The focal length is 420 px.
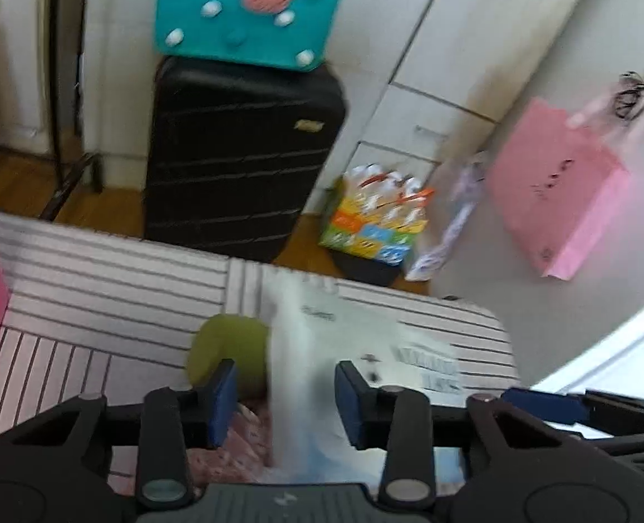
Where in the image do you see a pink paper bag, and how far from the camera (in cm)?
[554,192], 71.8 cm

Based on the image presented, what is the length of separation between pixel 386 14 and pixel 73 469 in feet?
3.023

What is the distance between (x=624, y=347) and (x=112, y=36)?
1206 mm

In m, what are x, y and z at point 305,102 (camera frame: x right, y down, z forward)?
(-0.025, -0.278, 0.692)

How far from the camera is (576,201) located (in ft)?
2.153

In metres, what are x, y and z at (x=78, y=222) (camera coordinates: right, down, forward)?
(-0.628, -0.106, 0.943)

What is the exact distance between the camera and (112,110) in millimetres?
853

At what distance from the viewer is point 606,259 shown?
0.641 metres

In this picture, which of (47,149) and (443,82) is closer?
(443,82)

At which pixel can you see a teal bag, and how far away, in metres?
[247,3], 0.543 metres

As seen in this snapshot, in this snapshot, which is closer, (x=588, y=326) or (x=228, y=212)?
(x=588, y=326)

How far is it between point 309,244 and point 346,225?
0.133m

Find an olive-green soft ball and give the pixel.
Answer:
(225, 354)

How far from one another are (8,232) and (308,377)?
19.6 cm

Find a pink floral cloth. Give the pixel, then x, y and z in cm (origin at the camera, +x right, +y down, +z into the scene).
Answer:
[247,432], at (-2.6, 6.3, 14.2)

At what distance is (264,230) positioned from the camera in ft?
3.013

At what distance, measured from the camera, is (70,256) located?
0.681 feet

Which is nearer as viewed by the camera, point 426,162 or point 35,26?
point 35,26

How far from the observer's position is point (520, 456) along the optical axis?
0.064 metres

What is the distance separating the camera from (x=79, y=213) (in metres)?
0.957

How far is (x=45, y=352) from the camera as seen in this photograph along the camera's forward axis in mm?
170

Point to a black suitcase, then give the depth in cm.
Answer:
(242, 153), 74.4 cm
